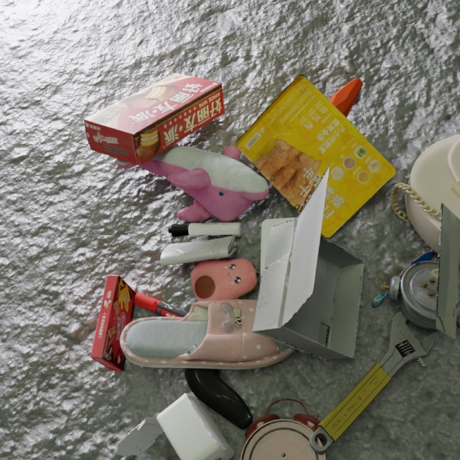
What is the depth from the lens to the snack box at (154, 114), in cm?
109.7
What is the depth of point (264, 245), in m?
1.004
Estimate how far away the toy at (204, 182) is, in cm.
108.4
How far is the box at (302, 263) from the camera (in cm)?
83.9
